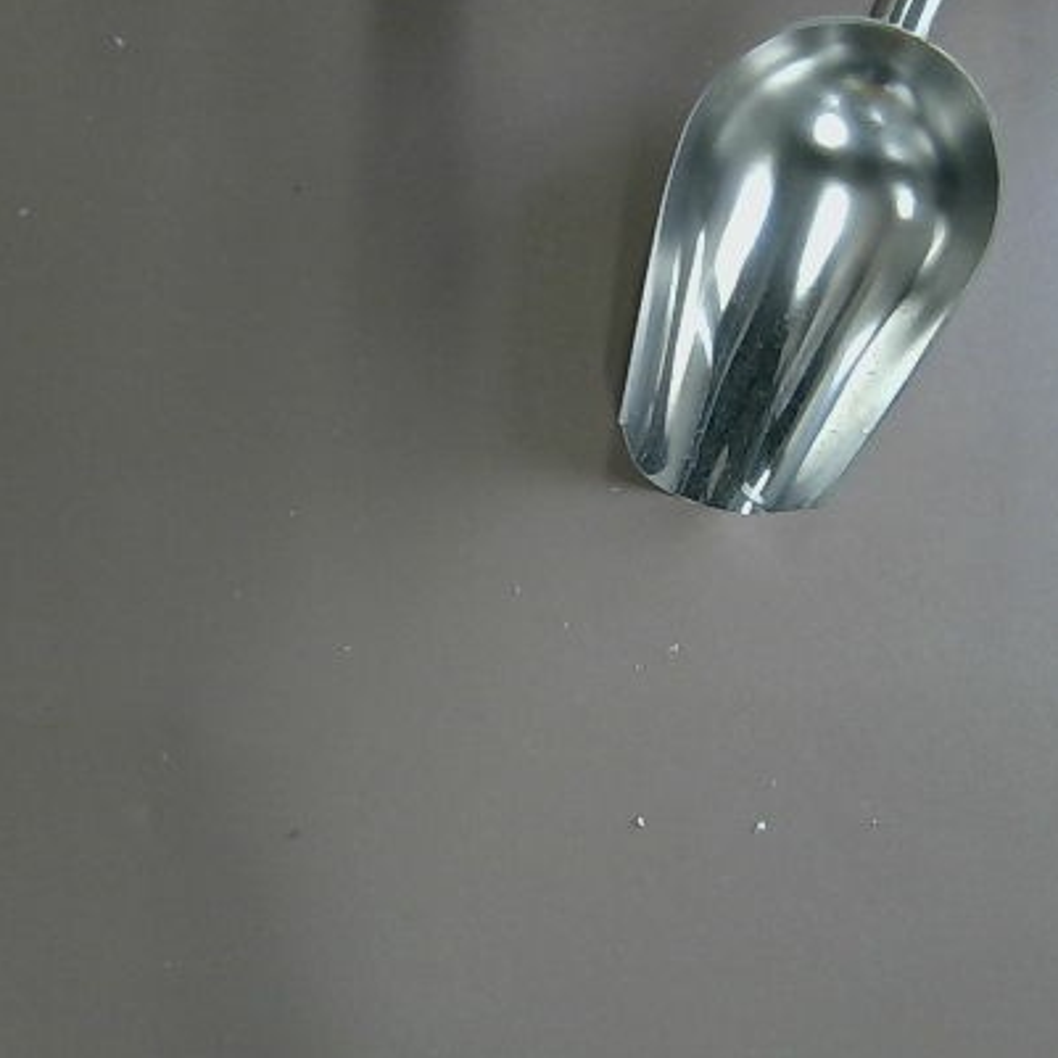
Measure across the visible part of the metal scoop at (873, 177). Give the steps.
Real size ~ 9.5 cm
Edge pixels: (683, 130), (995, 208)
Size in pixels = sqrt((995 - 683)**2 + (208 - 130)**2) = 322 px
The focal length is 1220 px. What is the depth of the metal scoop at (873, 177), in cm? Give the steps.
Depth = focal length * real size / size in pixels = 1220 * 9.5 / 322 = 36.0 cm
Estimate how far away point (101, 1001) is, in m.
0.358
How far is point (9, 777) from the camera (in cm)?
35.4
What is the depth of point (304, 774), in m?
0.367
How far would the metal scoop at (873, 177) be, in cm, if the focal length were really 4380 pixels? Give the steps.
Depth = focal length * real size / size in pixels = 4380 * 9.5 / 322 = 129.2 cm
